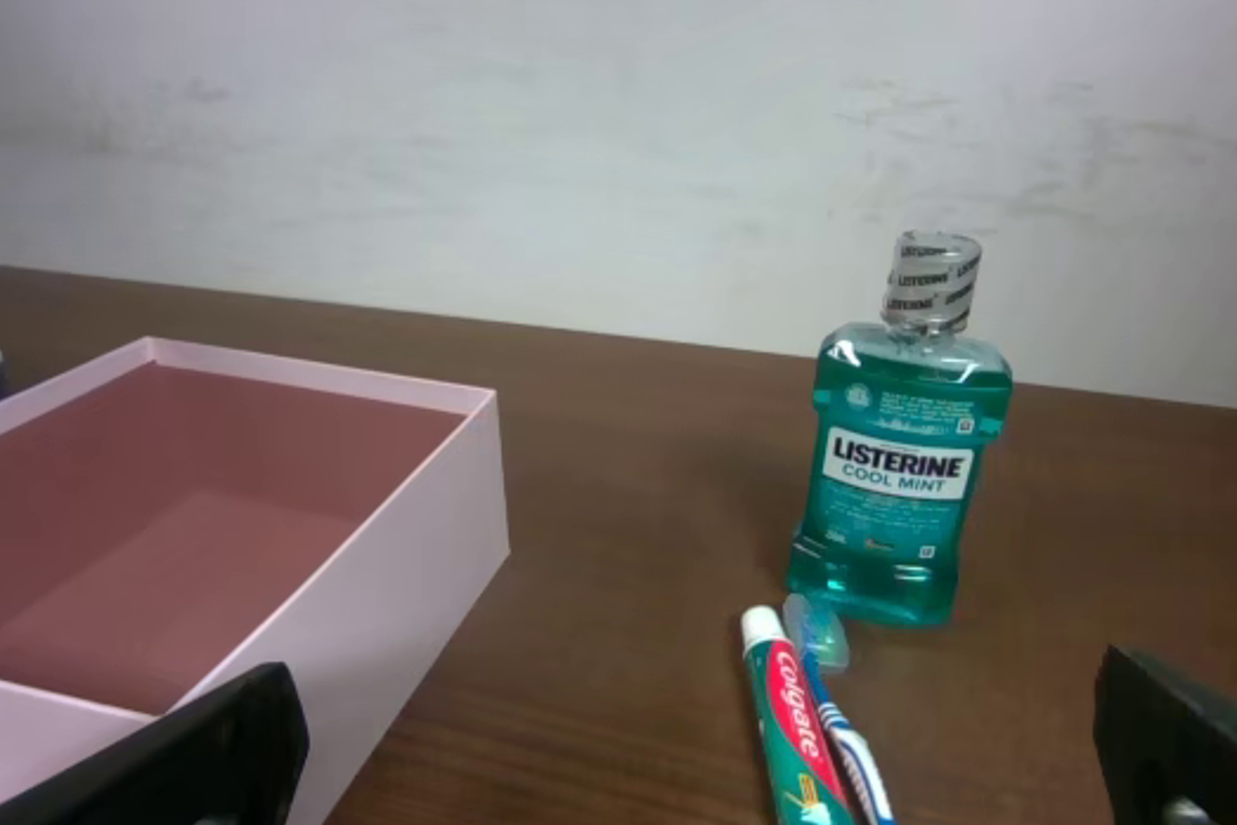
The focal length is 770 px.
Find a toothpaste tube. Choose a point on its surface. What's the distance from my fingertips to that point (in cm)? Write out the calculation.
Where the fingertips would meet: pixel (668, 704), depth ≈ 9.5 cm
Toothpaste tube: pixel (800, 767), depth ≈ 26.6 cm
Forward = object depth - fingertip depth = 26.6 - 9.5 = 17.1 cm
Right of the fingertips ≈ 4.6 cm
Down from the fingertips ≈ 8.5 cm
Total distance = √(forward² + right² + down²) = √(17.1² + 4.6² + 8.5²) = 19.6 cm
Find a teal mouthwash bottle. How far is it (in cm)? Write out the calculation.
Location: (916, 381)
Opposite edges: (816, 408), (987, 442)
Span in pixels = √((987 - 816)² + (442 - 408)²) = 174 px
Actual span ≈ 7.0 cm
Distance = focal length × actual span / span in pixels = 770 × 7.0 / 174 = 31.0 cm
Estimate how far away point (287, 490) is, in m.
0.408
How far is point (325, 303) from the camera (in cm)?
69.6
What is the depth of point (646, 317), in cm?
64.1
